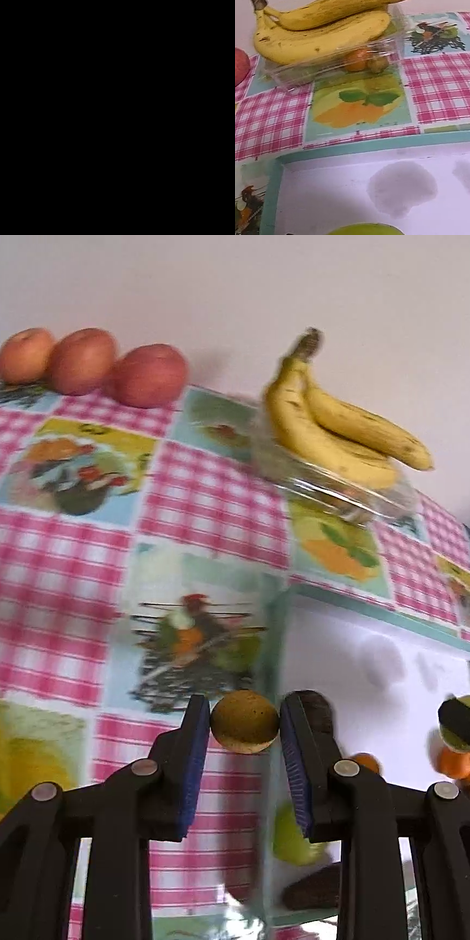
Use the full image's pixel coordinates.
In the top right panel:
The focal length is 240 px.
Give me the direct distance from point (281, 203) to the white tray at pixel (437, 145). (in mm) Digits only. 150
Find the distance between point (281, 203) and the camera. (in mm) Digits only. 203
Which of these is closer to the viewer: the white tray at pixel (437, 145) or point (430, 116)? white tray at pixel (437, 145)
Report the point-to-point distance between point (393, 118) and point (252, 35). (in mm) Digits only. 334
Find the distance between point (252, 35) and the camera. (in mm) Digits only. 413
